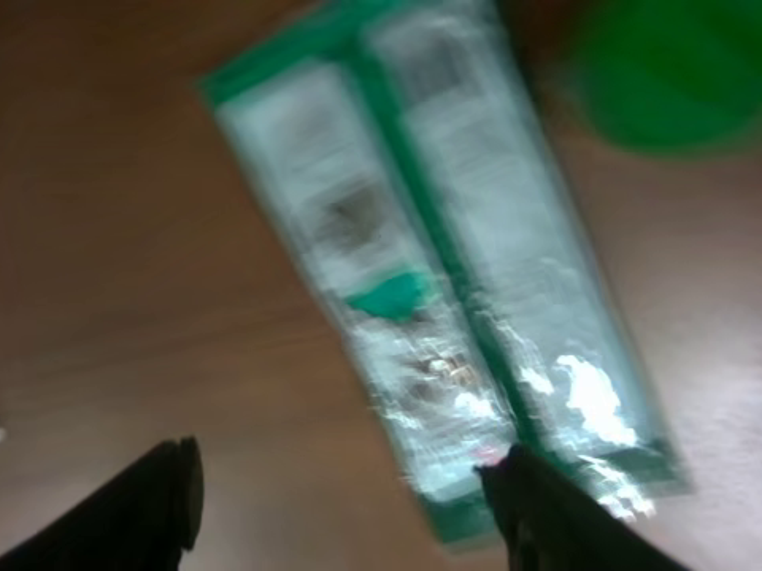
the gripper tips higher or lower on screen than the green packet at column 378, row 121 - Lower
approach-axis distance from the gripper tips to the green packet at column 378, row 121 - 194 mm
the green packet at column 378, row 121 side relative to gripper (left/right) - Right
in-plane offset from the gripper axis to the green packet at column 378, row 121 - 19 mm to the right / 38 mm up
